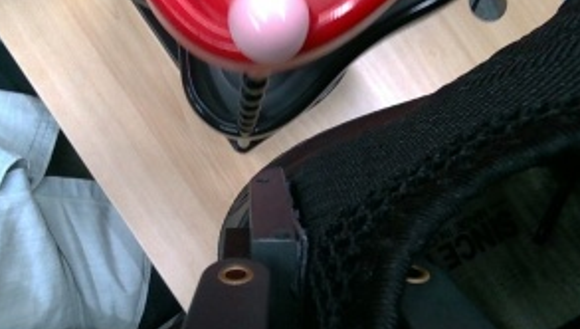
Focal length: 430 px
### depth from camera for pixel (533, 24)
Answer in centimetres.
About 55.8 centimetres

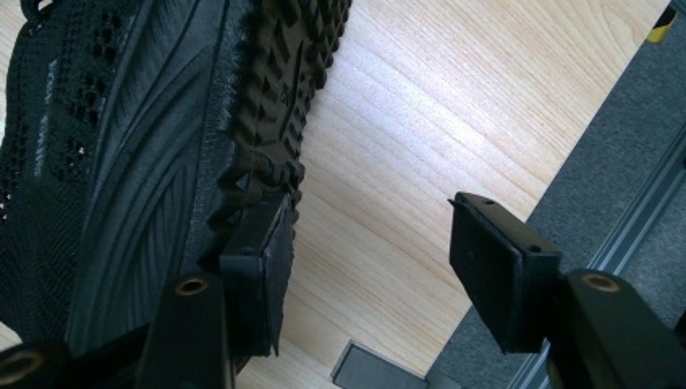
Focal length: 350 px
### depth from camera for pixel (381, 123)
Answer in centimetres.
About 18.0 centimetres

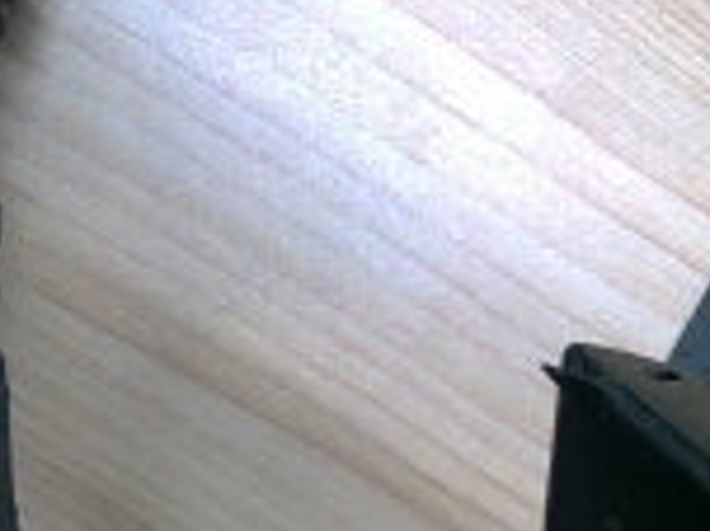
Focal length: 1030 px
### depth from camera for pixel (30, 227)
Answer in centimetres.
About 16.6 centimetres

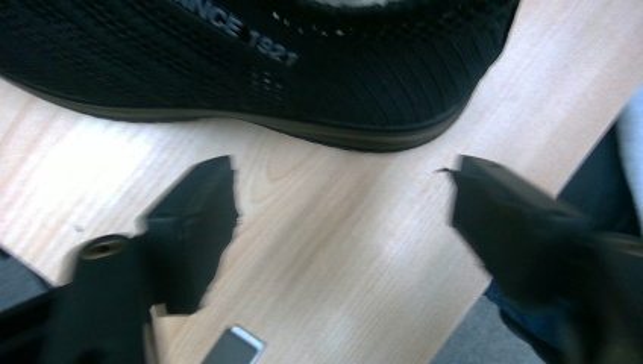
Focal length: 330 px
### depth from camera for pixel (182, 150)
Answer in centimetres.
About 17.9 centimetres

